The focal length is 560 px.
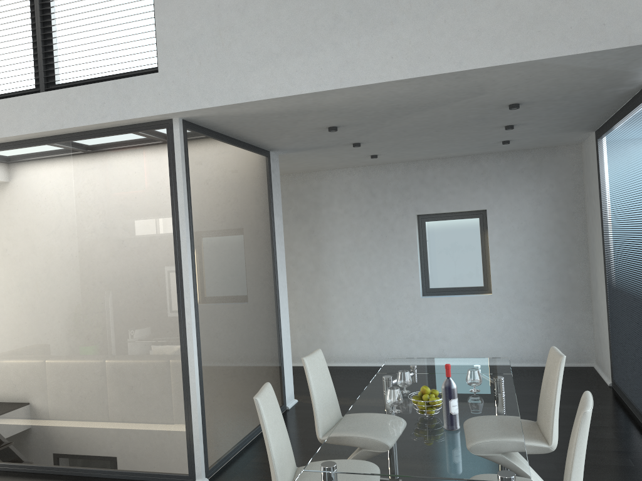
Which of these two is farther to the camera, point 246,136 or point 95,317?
point 246,136

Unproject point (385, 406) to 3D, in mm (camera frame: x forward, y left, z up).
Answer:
(3243, -375, -971)

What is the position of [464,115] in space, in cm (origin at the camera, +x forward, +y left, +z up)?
(465, -120, 105)

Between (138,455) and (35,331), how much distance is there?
1.31 meters

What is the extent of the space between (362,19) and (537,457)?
133 inches

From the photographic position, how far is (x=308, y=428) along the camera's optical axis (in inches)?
203

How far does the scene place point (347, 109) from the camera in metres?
4.18

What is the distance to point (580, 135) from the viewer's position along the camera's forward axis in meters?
6.09

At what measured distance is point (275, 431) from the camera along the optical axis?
2837mm

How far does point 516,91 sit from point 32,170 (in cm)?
378

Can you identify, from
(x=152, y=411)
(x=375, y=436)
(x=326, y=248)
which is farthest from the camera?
(x=326, y=248)

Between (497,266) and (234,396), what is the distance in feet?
12.8

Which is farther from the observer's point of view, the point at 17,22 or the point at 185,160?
the point at 17,22

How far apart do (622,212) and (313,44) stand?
3205mm

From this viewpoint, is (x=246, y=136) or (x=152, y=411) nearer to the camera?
(x=152, y=411)

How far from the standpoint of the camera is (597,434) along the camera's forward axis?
4.54 meters

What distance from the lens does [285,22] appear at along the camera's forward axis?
367cm

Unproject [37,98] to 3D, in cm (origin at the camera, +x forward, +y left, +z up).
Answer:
(426, 217, 109)

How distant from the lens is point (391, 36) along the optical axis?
3477 mm

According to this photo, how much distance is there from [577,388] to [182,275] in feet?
14.2

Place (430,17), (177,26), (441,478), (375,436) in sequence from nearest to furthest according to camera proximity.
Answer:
(441,478) → (375,436) → (430,17) → (177,26)

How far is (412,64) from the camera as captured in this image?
3.44 meters

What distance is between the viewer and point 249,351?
5012mm
